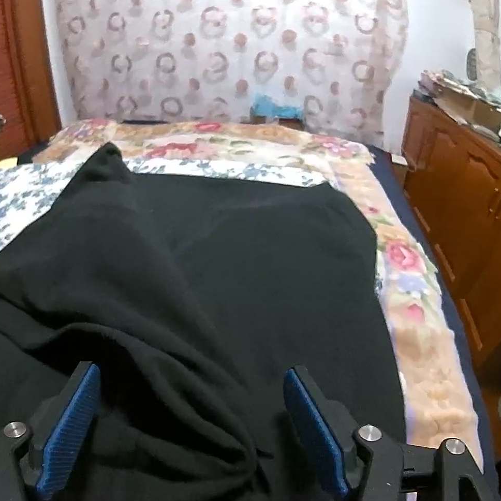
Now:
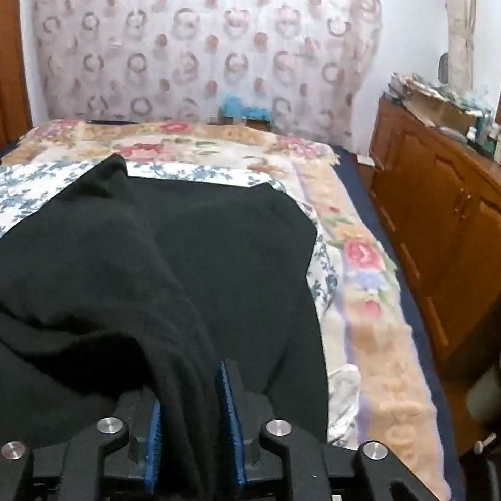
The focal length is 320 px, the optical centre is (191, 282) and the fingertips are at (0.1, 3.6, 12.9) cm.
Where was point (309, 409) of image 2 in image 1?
[382, 416]
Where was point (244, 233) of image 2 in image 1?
[310, 235]
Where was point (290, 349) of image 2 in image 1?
[358, 355]
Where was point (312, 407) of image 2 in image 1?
[386, 413]
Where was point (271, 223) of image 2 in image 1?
[337, 225]
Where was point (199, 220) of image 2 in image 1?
[263, 219]
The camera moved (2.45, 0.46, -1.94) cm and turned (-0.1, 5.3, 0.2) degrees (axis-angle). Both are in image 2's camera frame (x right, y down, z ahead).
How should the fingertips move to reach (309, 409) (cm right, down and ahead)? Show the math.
In image 1: (382, 416)
Lens distortion: too large to triangulate
Estimated depth ≈ 15.1 cm
Right of the camera ≈ 6.2 cm
Down from the camera ≈ 6.7 cm
Offset = (right, down, depth) − fingertips = (6.2, 6.7, 15.1) − (0.1, 3.6, 12.9) = (6.1, 3.1, 2.2) cm
Between the fingers? no
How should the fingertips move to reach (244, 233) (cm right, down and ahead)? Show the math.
In image 1: (310, 235)
Lens distortion: too large to triangulate
Estimated depth ≈ 23.4 cm
Right of the camera ≈ 4.0 cm
Down from the camera ≈ -3.7 cm
Offset = (right, down, depth) − fingertips = (4.0, -3.7, 23.4) − (0.1, 3.6, 12.9) = (3.9, -7.3, 10.5) cm
Between the fingers? no
